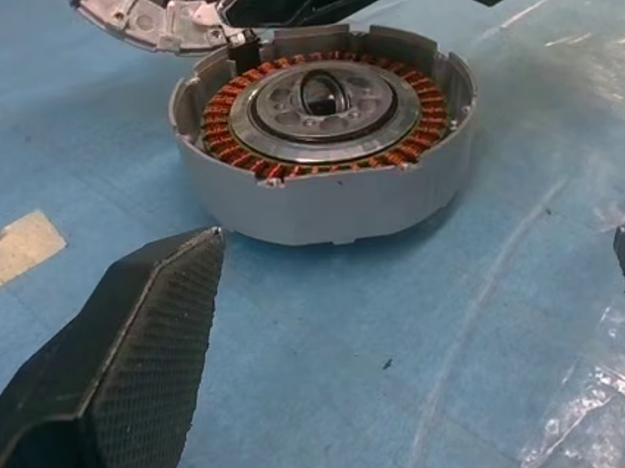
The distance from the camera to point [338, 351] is fifteen centimetres.
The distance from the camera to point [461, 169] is seventeen centimetres.
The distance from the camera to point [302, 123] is seventeen centimetres.
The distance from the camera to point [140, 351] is seven centimetres.
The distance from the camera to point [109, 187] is twenty centimetres.
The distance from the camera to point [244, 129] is seventeen centimetres.
